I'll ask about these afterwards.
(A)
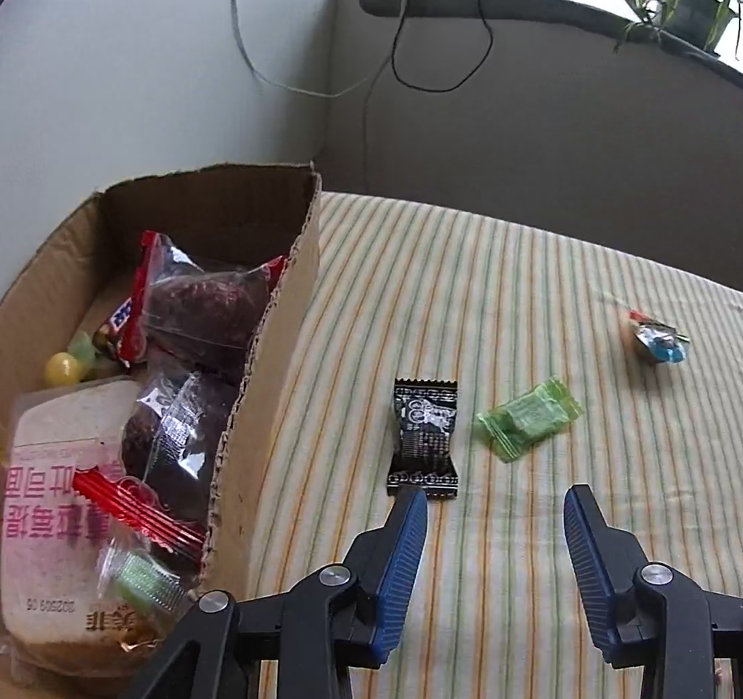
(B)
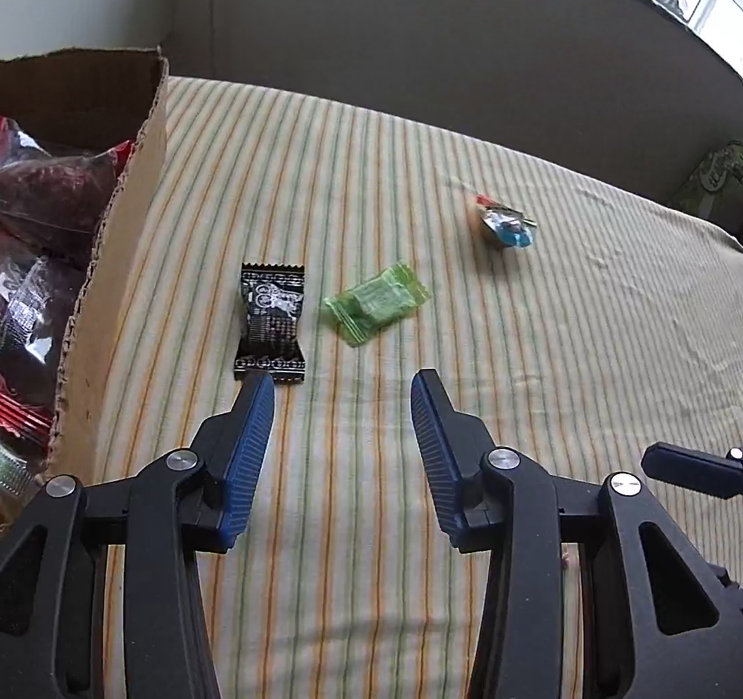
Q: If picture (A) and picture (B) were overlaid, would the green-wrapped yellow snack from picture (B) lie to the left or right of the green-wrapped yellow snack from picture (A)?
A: left
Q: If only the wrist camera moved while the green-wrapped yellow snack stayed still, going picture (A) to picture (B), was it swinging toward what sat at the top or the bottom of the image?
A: the bottom
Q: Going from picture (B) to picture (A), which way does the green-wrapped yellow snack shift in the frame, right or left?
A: right
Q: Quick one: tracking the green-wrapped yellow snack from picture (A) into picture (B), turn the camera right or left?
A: left
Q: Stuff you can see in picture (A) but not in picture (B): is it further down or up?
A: up
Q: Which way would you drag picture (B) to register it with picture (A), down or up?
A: down
